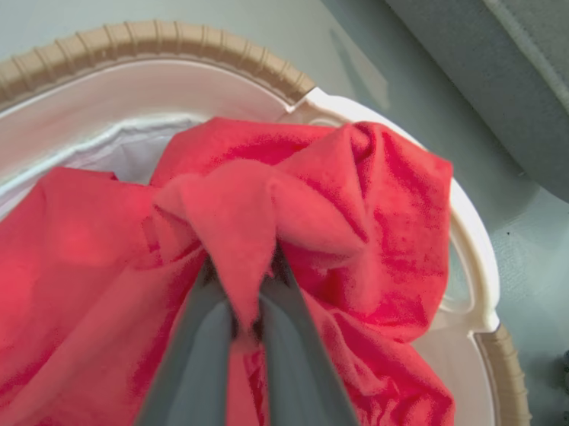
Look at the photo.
- Pick the nearer of the point at (433,192) and the point at (471,161). Use a full sentence.
- Weighing the point at (433,192) against the point at (471,161) for camera distance, the nearer is the point at (433,192).
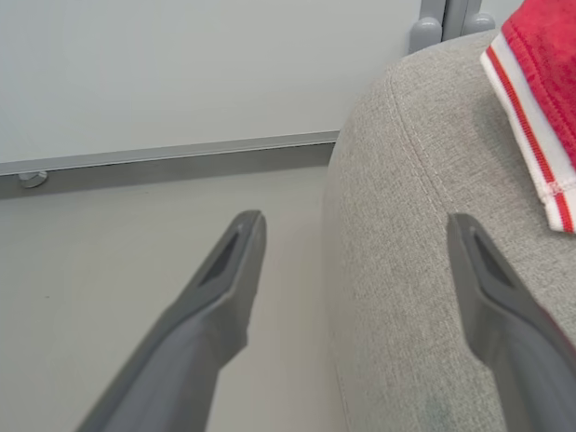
- Pick the nearer of the point at (210,321) and the point at (254,57). Use a full sentence.
- Weighing the point at (210,321) against the point at (254,57) for camera distance, the nearer is the point at (210,321).
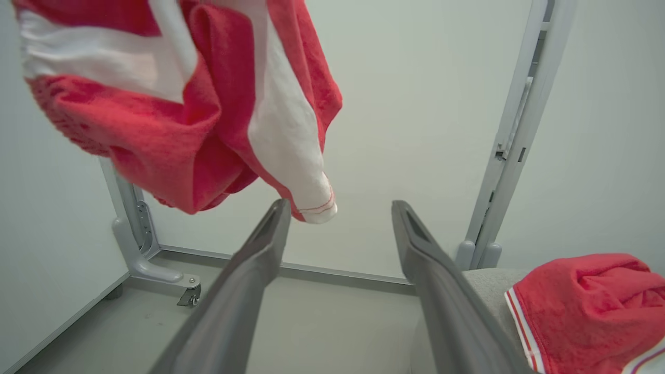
- Pick the nearer of the point at (106,349) and the point at (558,269). Use a full sentence.
- Weighing the point at (106,349) against the point at (558,269) for camera distance, the nearer is the point at (558,269).
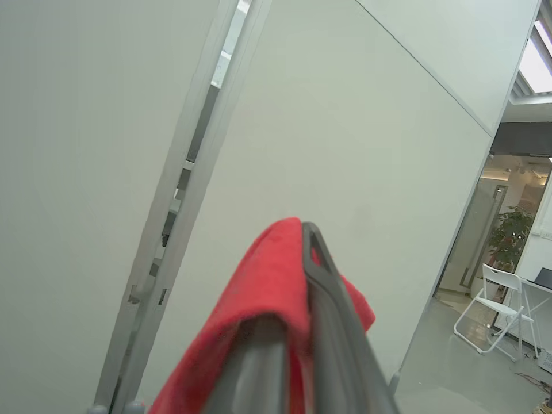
- Pick the nearer of the point at (518,343) and the point at (92,149). Use a full sentence.
- Weighing the point at (518,343) against the point at (92,149) for camera distance, the nearer is the point at (92,149).
